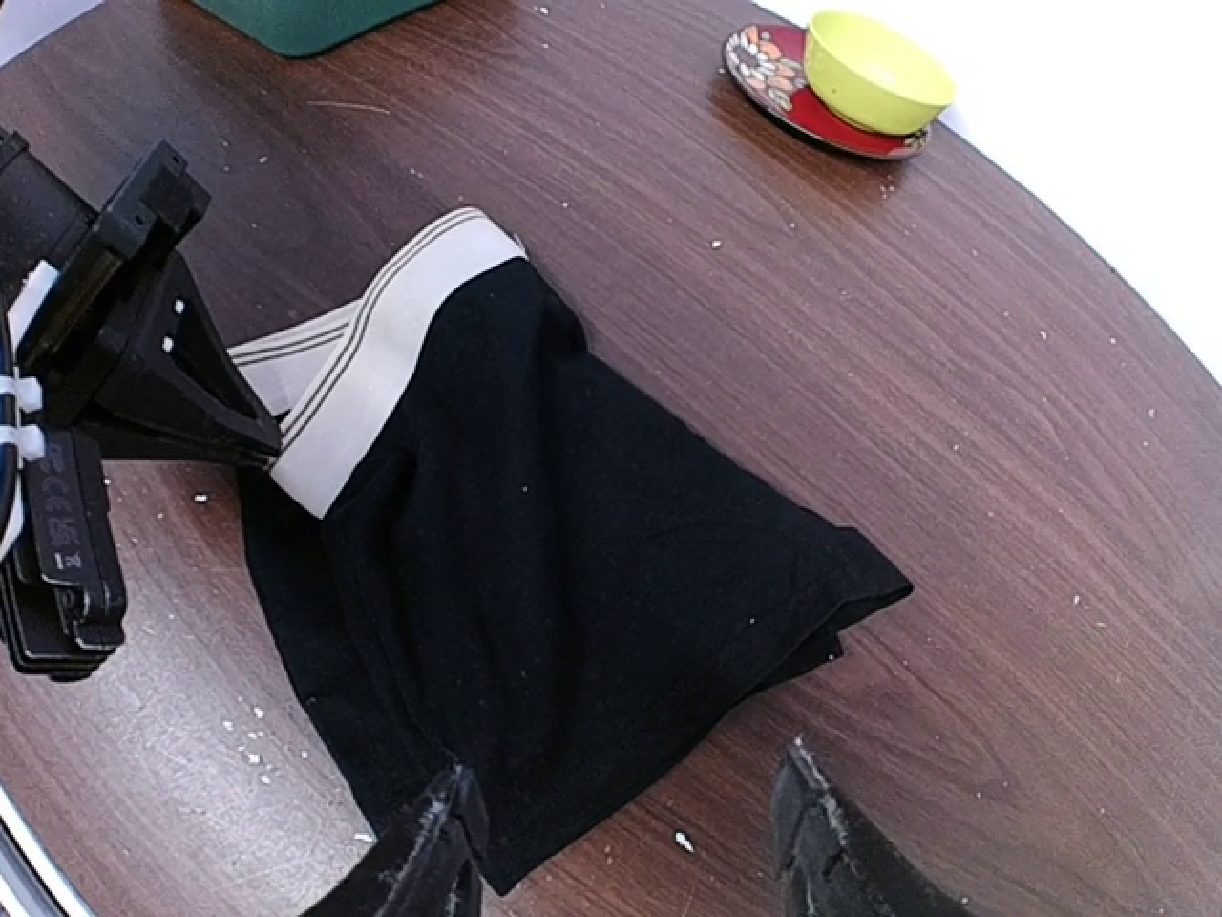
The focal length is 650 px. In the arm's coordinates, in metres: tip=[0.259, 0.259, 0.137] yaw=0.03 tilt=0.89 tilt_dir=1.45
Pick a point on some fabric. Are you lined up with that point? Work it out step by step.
Fabric: pixel (520, 581)
Spot straight below the gripper: (565, 776)
Gap right in the image: about -0.017 m
Gap up in the image: about 0.069 m
Image right, in the arm's axes = (cos(yaw), sin(yaw)) = (cos(0.03), sin(0.03)) = (1.000, 0.030)
Image up, in the arm's axes = (-sin(yaw), cos(yaw)) = (-0.030, 1.000)
Move = gap right * image right + gap up * image up = -0.017 * (1.000, 0.030) + 0.069 * (-0.030, 1.000) = (-0.019, 0.068) m
Goal = tip + move = (0.259, 0.259) + (-0.019, 0.068) = (0.240, 0.327) m
Length of the move = sqrt((-0.019)^2 + 0.068^2) = 0.071 m
Lined up (within 0.02 m)? 0.071 >= 0.02, so no
